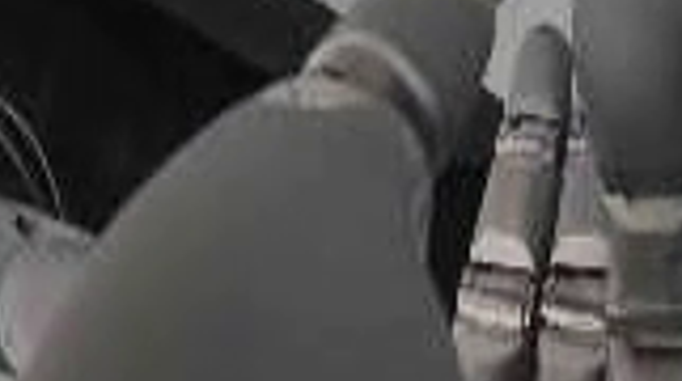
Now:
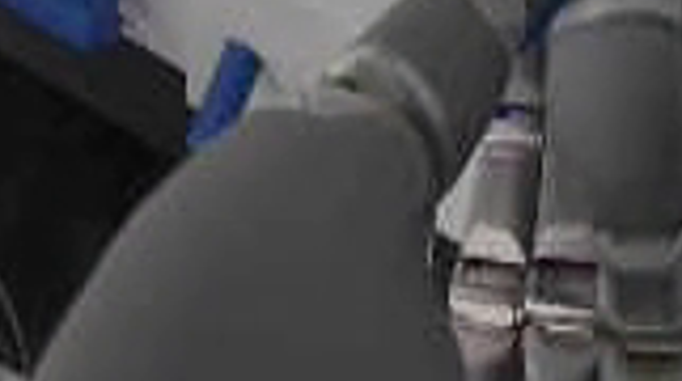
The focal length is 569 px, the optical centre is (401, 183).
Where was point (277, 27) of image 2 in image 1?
out of view
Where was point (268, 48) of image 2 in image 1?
out of view
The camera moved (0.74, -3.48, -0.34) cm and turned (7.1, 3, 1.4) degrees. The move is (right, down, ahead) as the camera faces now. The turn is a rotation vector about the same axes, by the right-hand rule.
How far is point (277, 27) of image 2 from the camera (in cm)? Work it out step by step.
Match in image 1: out of view, so can't triangulate
Estimated depth ≈ 18.9 cm
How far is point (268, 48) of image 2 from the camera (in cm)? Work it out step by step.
Match in image 1: out of view, so can't triangulate
Estimated depth ≈ 20.2 cm
